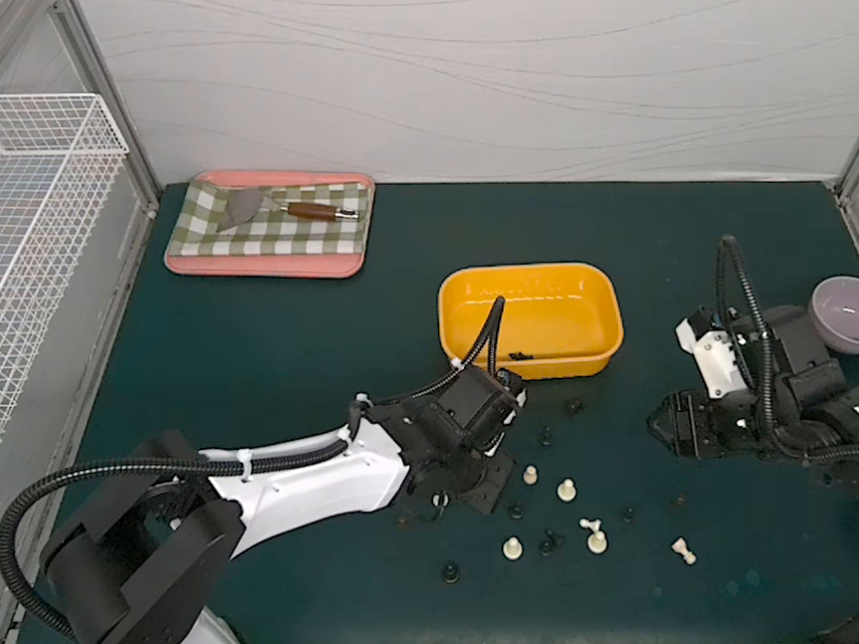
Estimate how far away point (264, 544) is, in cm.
51.9
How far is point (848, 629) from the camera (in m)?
0.684
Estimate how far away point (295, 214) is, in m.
1.179
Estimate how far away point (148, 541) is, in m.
0.483
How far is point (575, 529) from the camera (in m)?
0.878
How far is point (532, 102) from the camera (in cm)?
114.6
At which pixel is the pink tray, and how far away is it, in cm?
(229, 265), 112.9 cm
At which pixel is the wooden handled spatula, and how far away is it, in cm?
(242, 203), 120.7 cm
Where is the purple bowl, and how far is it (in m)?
(848, 314), 1.049 m
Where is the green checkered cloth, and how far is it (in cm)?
(270, 229), 117.3 cm
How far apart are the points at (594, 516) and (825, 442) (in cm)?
38.4
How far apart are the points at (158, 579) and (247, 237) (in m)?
0.763
